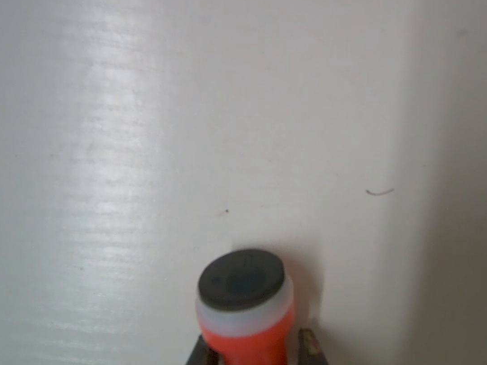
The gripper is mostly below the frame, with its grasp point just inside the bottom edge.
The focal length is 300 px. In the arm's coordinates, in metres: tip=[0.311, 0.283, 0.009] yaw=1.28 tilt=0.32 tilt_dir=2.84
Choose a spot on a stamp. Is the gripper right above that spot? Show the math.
Stamp: pixel (250, 364)
Going straight down, the gripper lands at: (259, 351)
Gap right in the image ≈ -0.002 m
Gap up in the image ≈ 0.007 m (measured parallel to the ground, though from here the point appears below the landing spot)
Image right, in the arm's axes = (cos(yaw), sin(yaw)) = (cos(1.28), sin(1.28)) = (0.287, 0.958)
Image up, in the arm's axes = (-sin(yaw), cos(yaw)) = (-0.958, 0.287)
Move = gap right · image right + gap up · image up = -0.002 · (0.287, 0.958) + 0.007 · (-0.958, 0.287) = (-0.007, 0.000) m
Target = tip + move = (0.311, 0.283) + (-0.007, 0.000) = (0.304, 0.283) m
Length of the move = √((-0.007)² + 0.000²) = 0.007 m
Lined up (within 0.02 m)? 0.007 < 0.02, so yes
